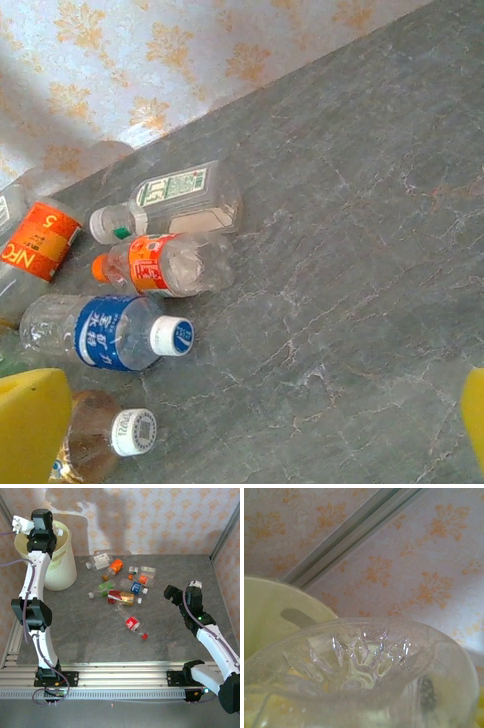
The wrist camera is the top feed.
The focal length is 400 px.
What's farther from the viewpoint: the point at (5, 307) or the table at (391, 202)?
the point at (5, 307)
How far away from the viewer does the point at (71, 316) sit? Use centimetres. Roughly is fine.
34 centimetres
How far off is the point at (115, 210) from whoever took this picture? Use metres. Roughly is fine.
0.42 metres
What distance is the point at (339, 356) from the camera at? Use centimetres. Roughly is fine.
29 centimetres
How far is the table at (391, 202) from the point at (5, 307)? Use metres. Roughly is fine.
0.41 metres
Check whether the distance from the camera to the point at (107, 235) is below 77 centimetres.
yes
